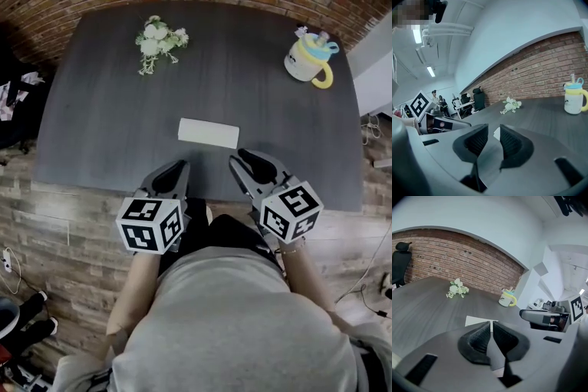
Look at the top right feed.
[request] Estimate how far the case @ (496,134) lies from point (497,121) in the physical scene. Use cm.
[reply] 15.2 centimetres
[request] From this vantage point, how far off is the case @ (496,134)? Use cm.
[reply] 25.2 centimetres
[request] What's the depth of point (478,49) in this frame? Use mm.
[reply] 1061 millimetres
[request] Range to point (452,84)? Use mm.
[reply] 3908 millimetres
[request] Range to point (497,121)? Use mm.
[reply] 403 millimetres
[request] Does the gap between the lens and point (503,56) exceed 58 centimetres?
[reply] yep
